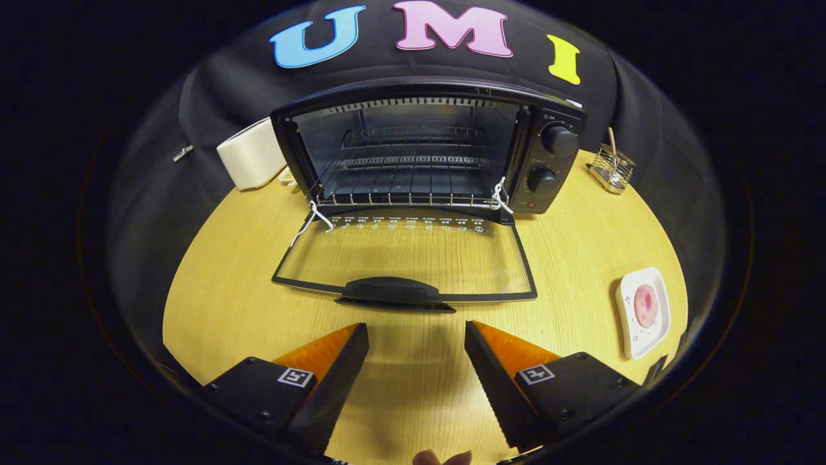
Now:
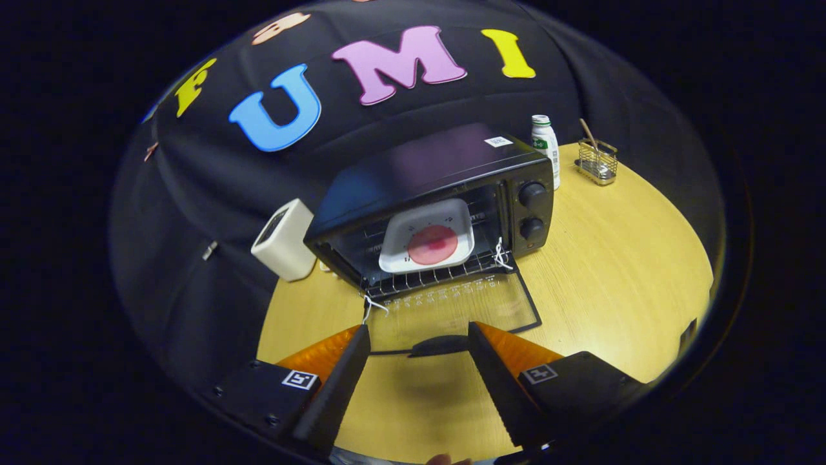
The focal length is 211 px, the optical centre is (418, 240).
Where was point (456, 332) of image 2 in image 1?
[414, 277]
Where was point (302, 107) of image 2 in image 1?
[338, 37]
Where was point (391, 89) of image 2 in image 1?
[431, 43]
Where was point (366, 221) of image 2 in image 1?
[354, 101]
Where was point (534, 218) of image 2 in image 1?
[549, 169]
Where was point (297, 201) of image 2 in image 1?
hidden
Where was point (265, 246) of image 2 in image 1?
[234, 141]
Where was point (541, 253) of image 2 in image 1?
[536, 222]
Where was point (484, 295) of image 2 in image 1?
[459, 244]
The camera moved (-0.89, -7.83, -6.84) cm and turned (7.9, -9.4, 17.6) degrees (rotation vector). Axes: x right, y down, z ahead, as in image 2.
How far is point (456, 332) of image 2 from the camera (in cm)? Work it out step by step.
Same point in image 1: (414, 277)
Lens distortion: too large to triangulate
Depth ≈ 27.5 cm
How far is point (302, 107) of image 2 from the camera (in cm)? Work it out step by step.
Same point in image 1: (338, 37)
Lens distortion: too large to triangulate
Depth ≈ 45.5 cm
